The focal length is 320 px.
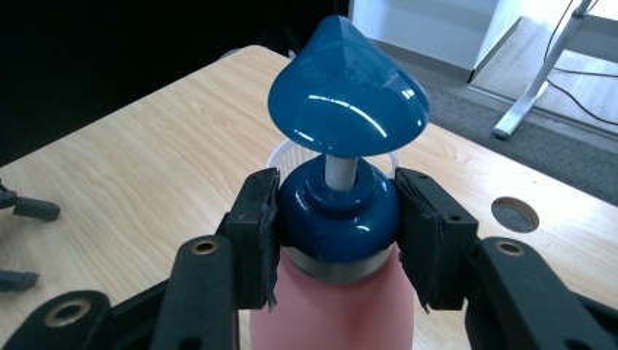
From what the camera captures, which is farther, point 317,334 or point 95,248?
point 95,248

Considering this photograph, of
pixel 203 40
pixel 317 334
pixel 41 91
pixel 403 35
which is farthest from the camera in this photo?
pixel 403 35

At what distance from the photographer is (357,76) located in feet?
0.201

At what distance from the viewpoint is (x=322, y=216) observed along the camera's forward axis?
0.257 ft

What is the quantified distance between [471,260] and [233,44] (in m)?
1.518

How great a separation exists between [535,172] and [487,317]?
0.417 m

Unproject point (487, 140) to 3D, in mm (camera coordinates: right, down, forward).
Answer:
(741, -140, 1305)

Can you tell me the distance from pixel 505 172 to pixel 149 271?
17.07 inches

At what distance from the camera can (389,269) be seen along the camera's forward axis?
0.090 metres

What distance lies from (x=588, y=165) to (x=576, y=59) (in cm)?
83.1

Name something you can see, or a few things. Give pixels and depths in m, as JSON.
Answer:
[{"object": "single pink pump bottle", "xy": [331, 309], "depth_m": 0.086}]

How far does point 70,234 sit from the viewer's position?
14.31 inches

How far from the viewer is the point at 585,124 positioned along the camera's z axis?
1343 millimetres

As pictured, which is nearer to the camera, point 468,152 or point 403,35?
point 468,152

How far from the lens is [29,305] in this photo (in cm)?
31.2

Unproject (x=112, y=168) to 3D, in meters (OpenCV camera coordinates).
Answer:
(-0.267, -0.008, 0.431)

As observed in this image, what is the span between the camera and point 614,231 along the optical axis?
13.39 inches

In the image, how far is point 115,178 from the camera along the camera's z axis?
0.418 metres
